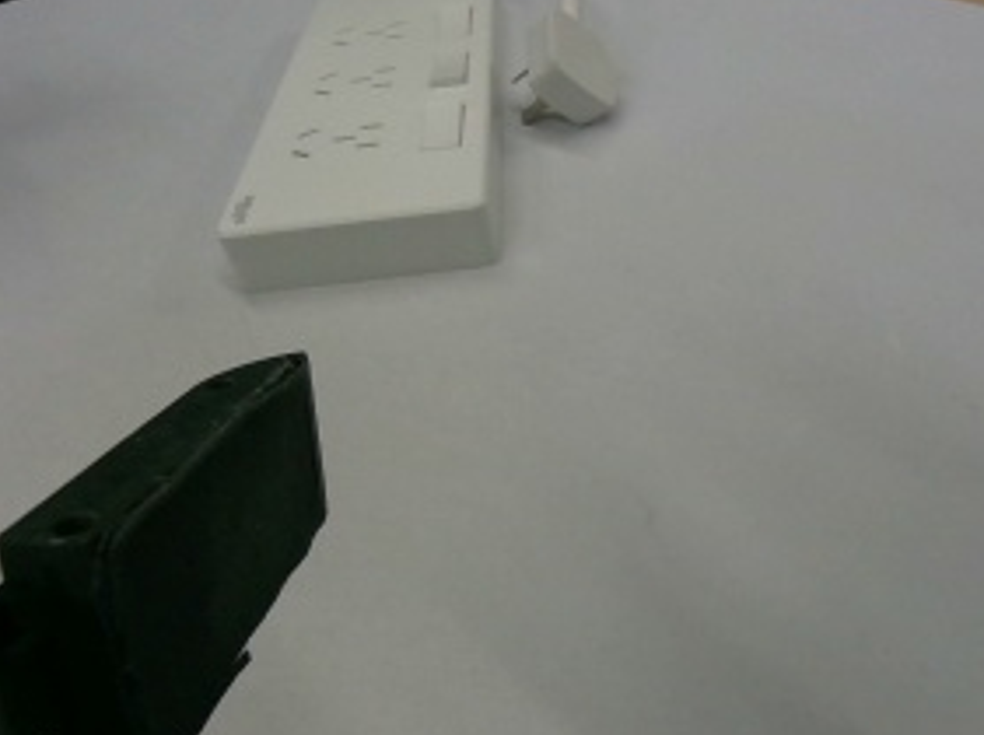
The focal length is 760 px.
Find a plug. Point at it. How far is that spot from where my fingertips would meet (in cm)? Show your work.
Where the fingertips would meet: pixel (664, 372), depth ≈ 11.2 cm
Plug: pixel (572, 75), depth ≈ 28.6 cm
Ahead = object depth - fingertip depth = 28.6 - 11.2 = 17.4 cm
Right of the fingertips ≈ -2.1 cm
Down from the fingertips ≈ -10.2 cm
Distance = √(ahead² + right² + down²) = √(17.4² + (-2.1)² + (-10.2)²) = 20.3 cm
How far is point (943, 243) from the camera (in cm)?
24.3
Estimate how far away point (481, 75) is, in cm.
29.4
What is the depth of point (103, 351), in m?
0.237
